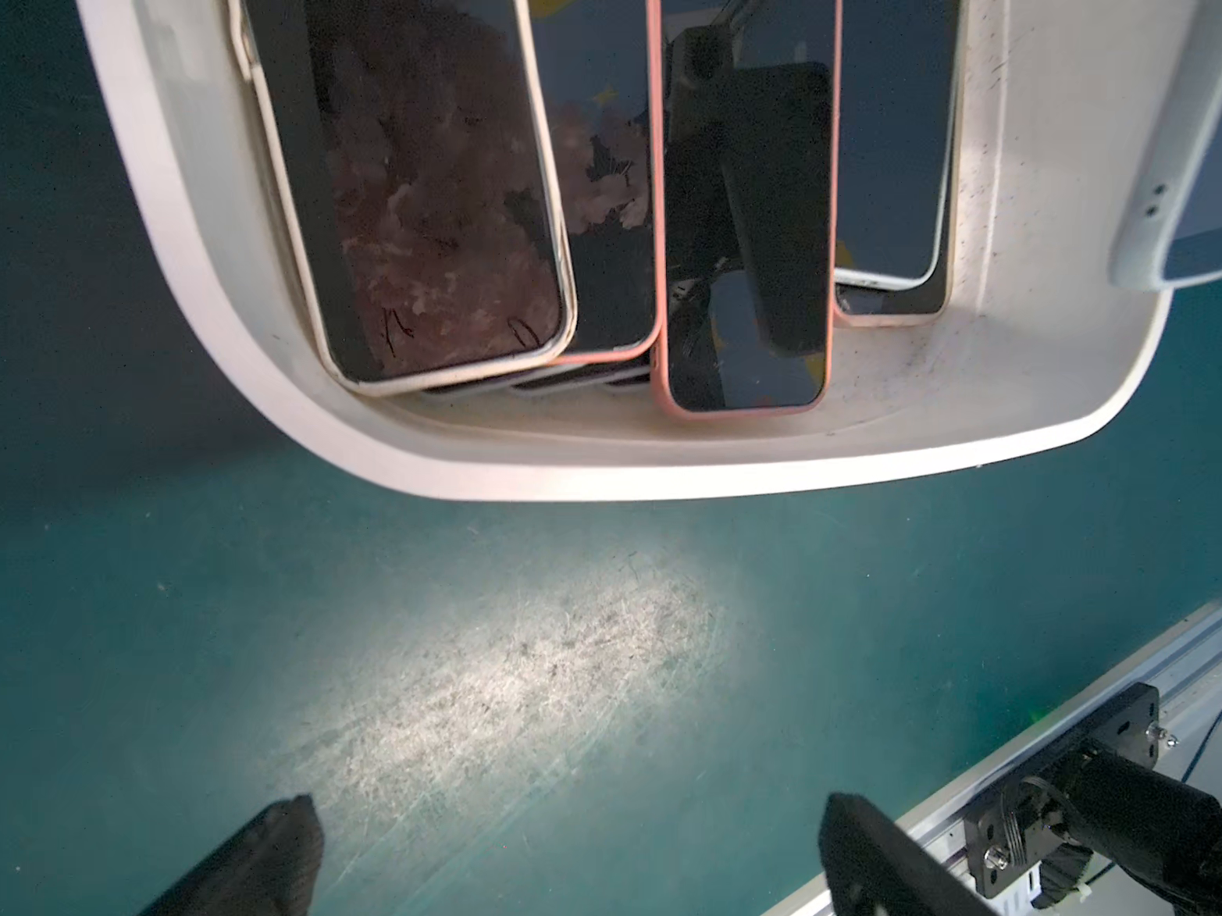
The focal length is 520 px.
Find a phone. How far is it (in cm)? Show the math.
Pixel: (397, 89)
Edge pixels: (281, 202), (552, 157)
Apparent size = √((552 − 281)² + (202 − 157)²) = 275 px
Real size ≈ 7.5 cm
Depth = focal length × real size / apparent size = 520 × 7.5 / 275 = 14.2 cm
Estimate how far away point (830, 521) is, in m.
0.268
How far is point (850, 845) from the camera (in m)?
0.083
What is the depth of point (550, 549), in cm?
22.0
